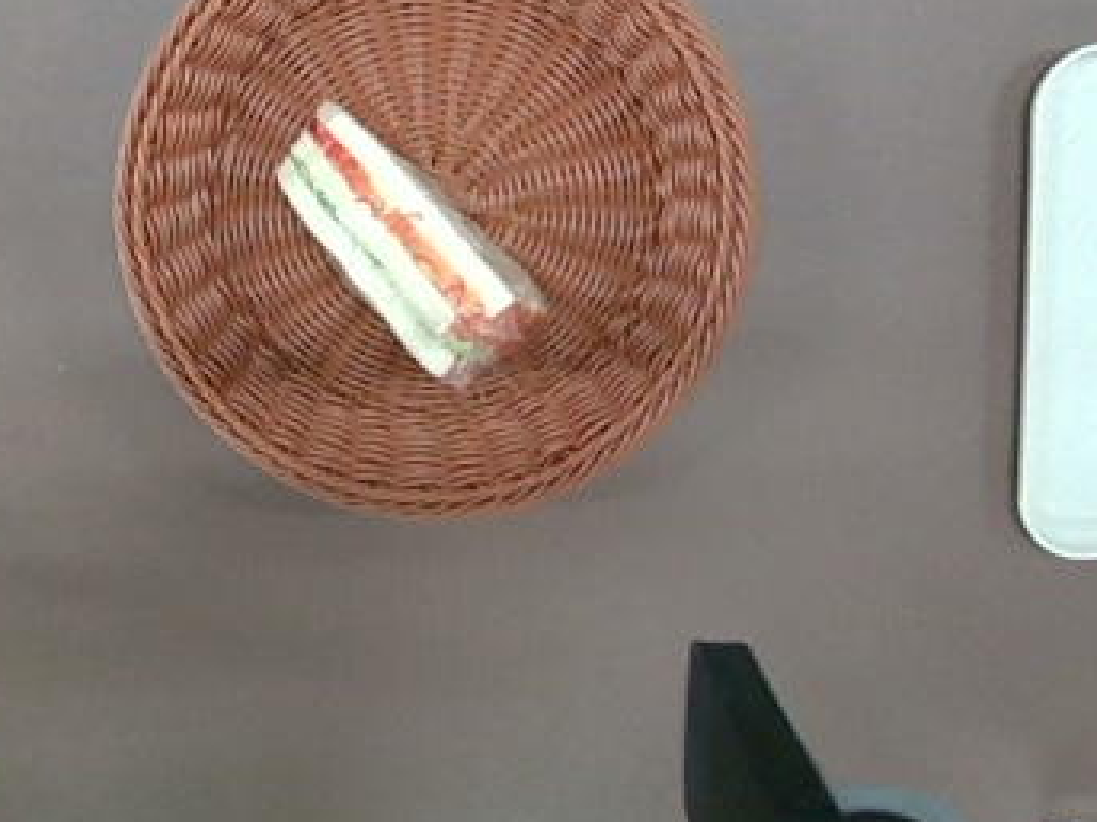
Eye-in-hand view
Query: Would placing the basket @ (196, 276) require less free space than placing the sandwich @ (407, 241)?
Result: no
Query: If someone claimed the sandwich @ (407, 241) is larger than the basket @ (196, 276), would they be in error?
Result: yes
